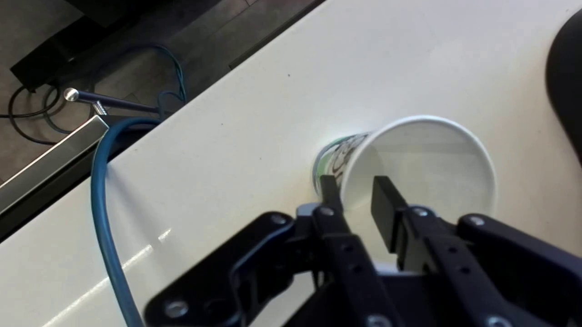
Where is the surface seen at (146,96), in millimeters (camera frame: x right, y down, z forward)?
(-455, -214, 1033)

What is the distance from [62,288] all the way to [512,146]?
1.272 ft

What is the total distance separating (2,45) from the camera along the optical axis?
94.9 centimetres

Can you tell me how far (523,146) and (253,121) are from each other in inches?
9.66

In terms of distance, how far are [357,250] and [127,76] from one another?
1.101 meters

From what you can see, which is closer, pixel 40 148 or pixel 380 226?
pixel 380 226

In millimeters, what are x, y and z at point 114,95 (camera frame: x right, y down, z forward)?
(-547, -212, 1019)

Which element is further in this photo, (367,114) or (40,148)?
(40,148)

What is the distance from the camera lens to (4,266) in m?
0.239

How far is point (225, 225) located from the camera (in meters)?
0.263

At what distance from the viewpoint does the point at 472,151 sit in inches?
7.41

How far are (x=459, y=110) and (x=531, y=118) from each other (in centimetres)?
7.3

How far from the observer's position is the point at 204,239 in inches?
10.32

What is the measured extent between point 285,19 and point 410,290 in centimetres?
109.1

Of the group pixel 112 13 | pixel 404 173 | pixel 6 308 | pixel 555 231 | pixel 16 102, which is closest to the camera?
pixel 404 173

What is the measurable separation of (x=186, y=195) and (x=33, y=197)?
0.475 ft

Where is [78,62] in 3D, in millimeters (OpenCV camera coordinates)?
(-599, -286, 931)

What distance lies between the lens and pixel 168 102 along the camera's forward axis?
104.3cm

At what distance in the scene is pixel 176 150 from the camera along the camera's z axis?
0.816ft

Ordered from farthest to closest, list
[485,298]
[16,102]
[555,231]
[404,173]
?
[16,102] > [555,231] > [404,173] > [485,298]

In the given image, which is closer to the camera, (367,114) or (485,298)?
(485,298)

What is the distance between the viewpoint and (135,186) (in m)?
0.248

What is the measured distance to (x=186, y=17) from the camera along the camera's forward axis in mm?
1024
